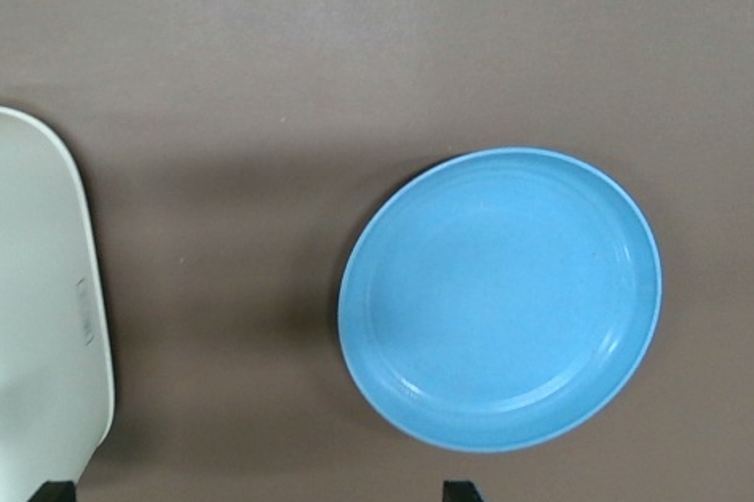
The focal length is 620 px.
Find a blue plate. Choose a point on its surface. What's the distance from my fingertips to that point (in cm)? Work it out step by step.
Where the fingertips would meet: pixel (262, 493), depth ≈ 16.4 cm
Blue plate: pixel (499, 299), depth ≈ 39.6 cm
Forward = object depth − fingertip depth = 39.6 − 16.4 = 23.2 cm
Right of the fingertips ≈ 13.7 cm
Down from the fingertips ≈ -3.6 cm
Total distance = √(forward² + right² + down²) = √(23.2² + 13.7² + (-3.6)²) = 27.2 cm
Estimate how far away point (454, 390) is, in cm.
41.2
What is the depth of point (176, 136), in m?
0.369
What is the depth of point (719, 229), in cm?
39.0
